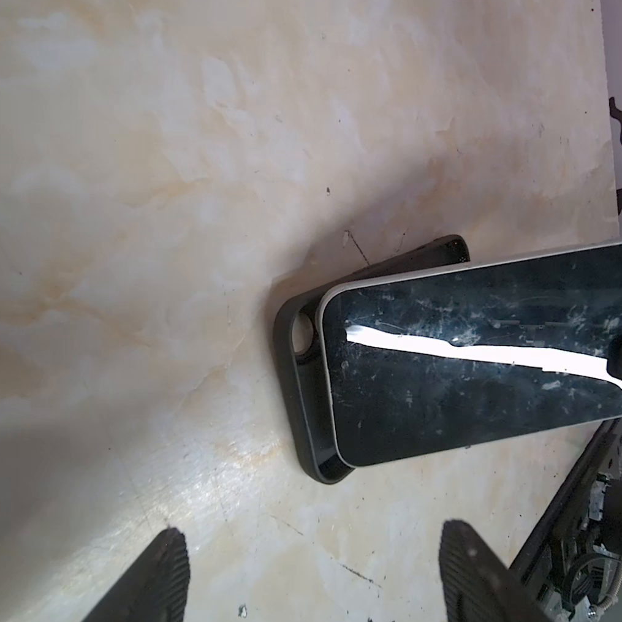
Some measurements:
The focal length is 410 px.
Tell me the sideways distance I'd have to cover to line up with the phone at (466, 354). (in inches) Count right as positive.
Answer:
+2.4
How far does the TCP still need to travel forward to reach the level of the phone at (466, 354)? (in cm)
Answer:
7.3
